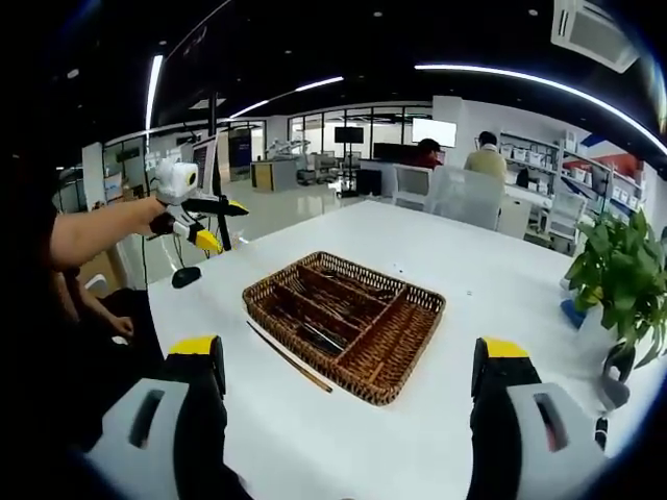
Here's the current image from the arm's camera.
Query: Please report the distance between the lens and point [355, 388]. Measure in feet. Digits only.
Result: 0.9
Query: Would point [272, 136] be more than 30 feet from the camera in this shot? Reply YES or NO.
Result: NO
Query: How far does point [446, 127] lie from the point of view of this shot? Measure in feet. Digits only.
Result: 8.2
Query: Which is at a greater distance from the camera, point [438, 183] or point [360, 122]?
Result: point [360, 122]
